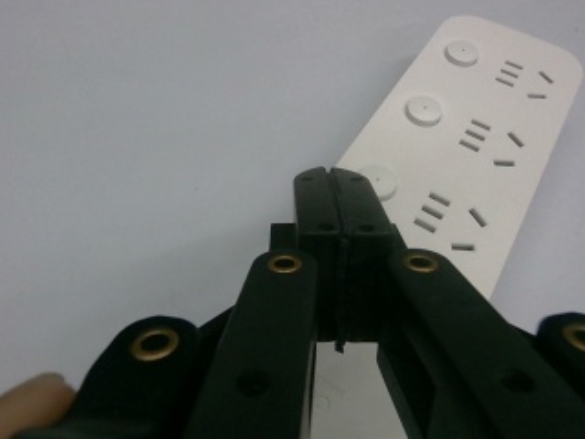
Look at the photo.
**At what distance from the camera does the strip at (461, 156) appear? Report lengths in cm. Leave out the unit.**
15.5

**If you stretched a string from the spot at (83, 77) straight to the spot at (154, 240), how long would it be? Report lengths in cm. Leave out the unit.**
12.0

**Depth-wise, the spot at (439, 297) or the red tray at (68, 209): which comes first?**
not in this picture

